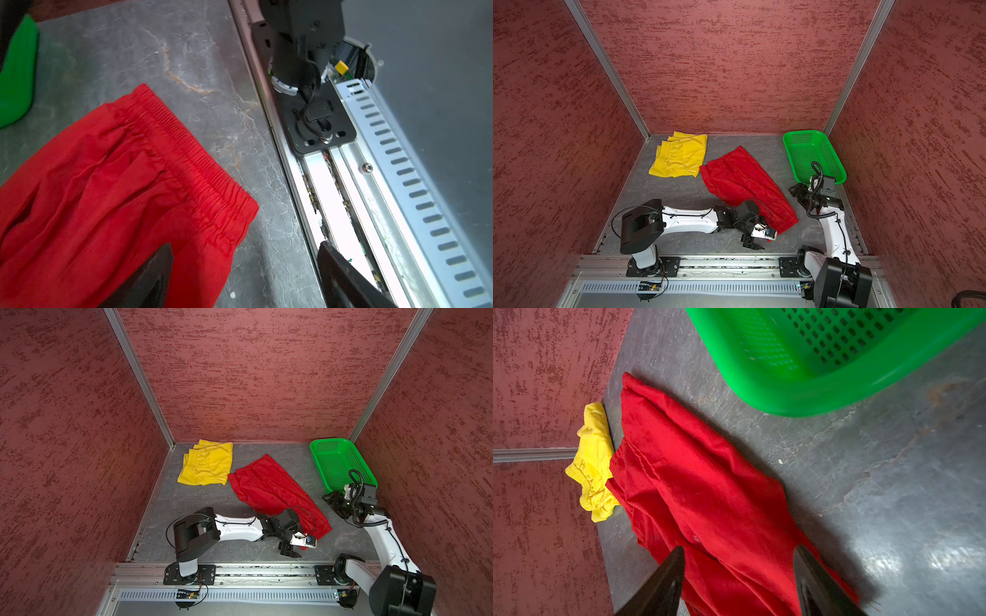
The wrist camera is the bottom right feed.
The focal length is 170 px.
Please find the distance between the red shorts at (706, 481) and the gripper's fingertips. Use inches. Answer: 5.5 inches.
My fingers need to get to the green perforated basket at (786, 396). Left or right, up or down, forward or back, by how much each? Use inches. Answer: 1.1 inches right, 2.9 inches up, 1.3 inches forward.
